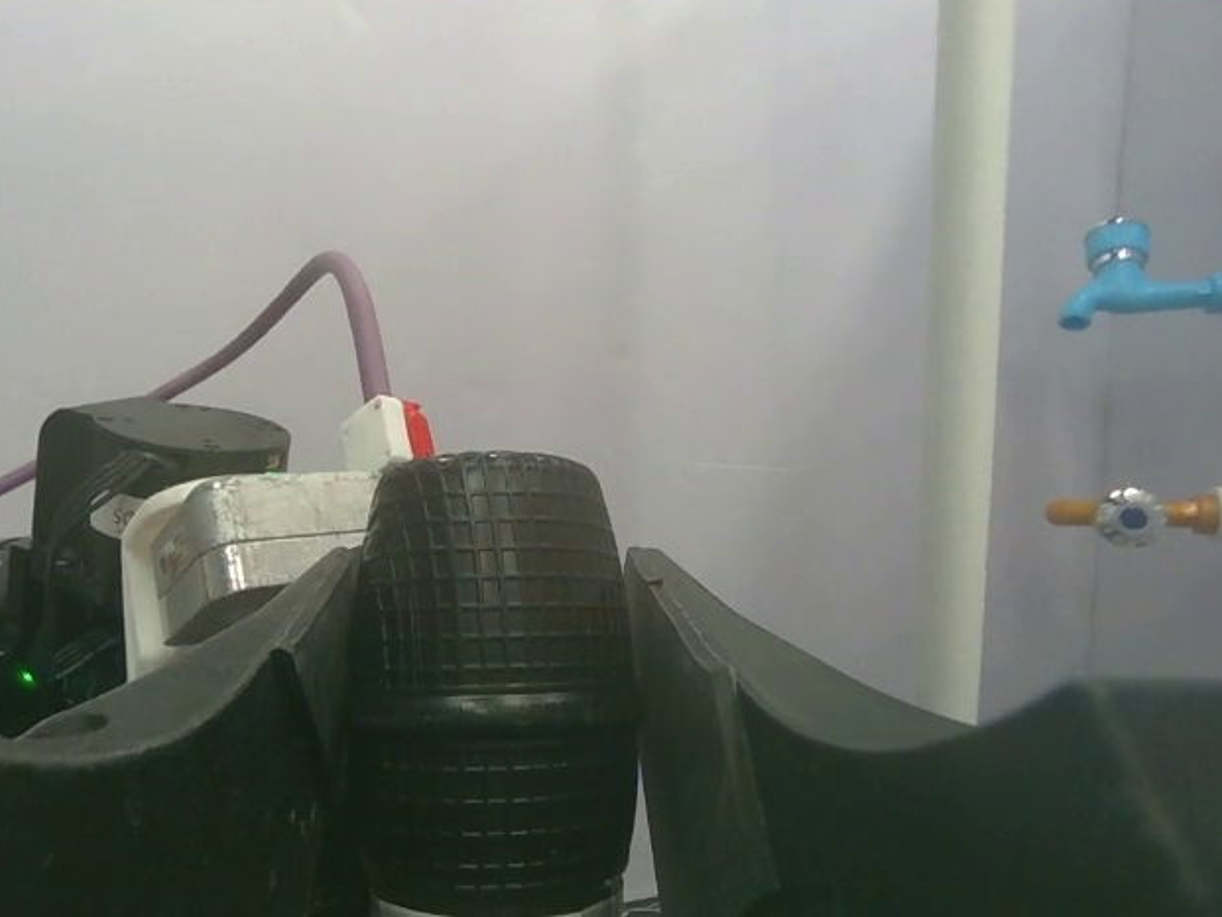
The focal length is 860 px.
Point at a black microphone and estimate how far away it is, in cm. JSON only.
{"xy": [490, 788], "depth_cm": 10.7}
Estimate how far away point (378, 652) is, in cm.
11.6
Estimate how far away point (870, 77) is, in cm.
64.9
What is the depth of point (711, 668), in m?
0.088
